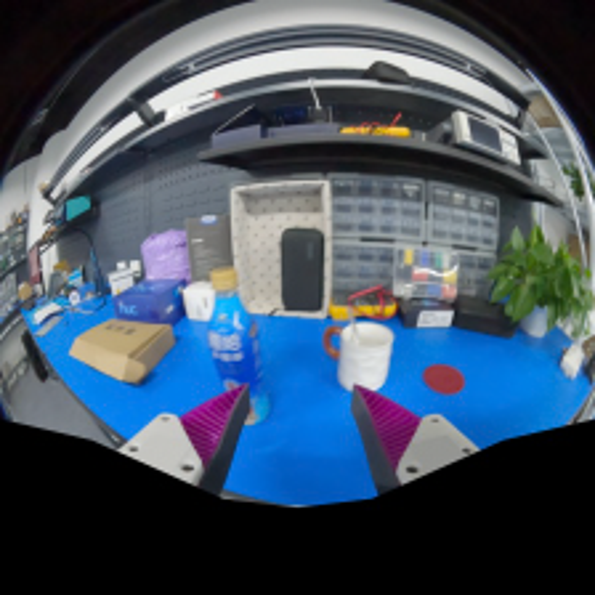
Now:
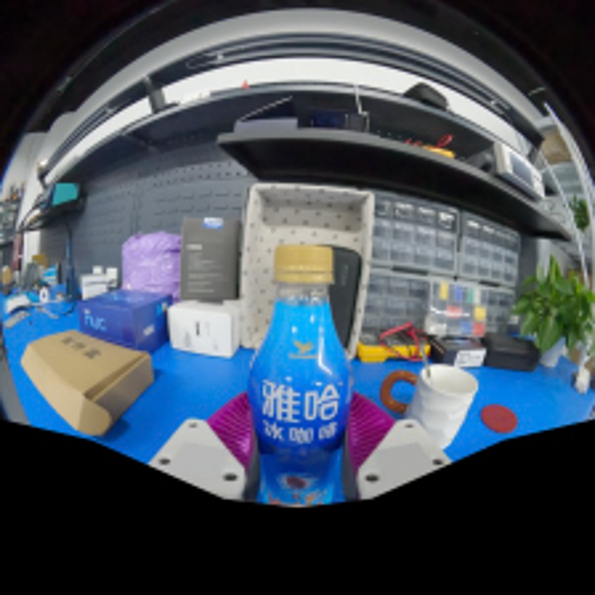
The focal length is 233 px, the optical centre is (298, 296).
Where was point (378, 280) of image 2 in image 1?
[348, 250]
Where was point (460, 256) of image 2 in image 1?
[428, 223]
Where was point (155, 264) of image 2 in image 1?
[169, 256]
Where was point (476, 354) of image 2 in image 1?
[443, 315]
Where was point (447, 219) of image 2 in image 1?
[411, 190]
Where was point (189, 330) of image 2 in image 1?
[200, 304]
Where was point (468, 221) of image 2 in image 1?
[435, 190]
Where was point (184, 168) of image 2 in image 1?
[183, 169]
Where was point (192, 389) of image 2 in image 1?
[201, 345]
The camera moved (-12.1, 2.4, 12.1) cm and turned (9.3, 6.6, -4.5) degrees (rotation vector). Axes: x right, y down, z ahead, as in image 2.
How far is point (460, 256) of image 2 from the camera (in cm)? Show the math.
Match in image 1: (428, 223)
Lens distortion: too large to triangulate
Depth by eye ~ 49.8 cm
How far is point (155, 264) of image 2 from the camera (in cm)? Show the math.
Match in image 1: (169, 256)
Lens distortion: too large to triangulate
Depth by eye ~ 49.5 cm
